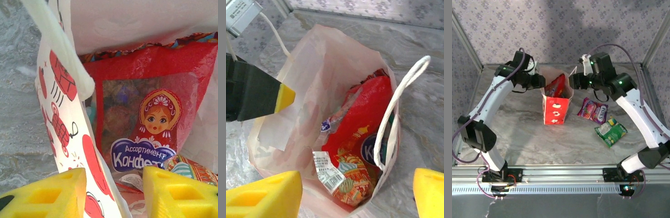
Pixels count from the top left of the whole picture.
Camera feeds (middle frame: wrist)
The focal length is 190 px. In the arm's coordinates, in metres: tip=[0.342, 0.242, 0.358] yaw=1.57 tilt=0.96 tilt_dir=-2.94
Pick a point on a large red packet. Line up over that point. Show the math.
Large red packet: at (364, 111)
Going straight down, the gripper lands at: (404, 200)
Offset right in the image ≈ -0.025 m
Offset up in the image ≈ 0.103 m
Image right, in the arm's axes = (cos(yaw), sin(yaw)) = (cos(1.57), sin(1.57)) = (0.001, 1.000)
Image up, in the arm's axes = (-sin(yaw), cos(yaw)) = (-1.000, 0.001)
Move = offset right · image right + offset up · image up = -0.025 · (0.001, 1.000) + 0.103 · (-1.000, 0.001) = (-0.103, -0.025) m
Goal = tip + move = (0.342, 0.242) + (-0.103, -0.025) = (0.239, 0.217) m
Length of the move = √((-0.103)² + (-0.025)²) = 0.106 m
Lined up before the move (within 0.02 m)? 0.106 ≥ 0.02, so no
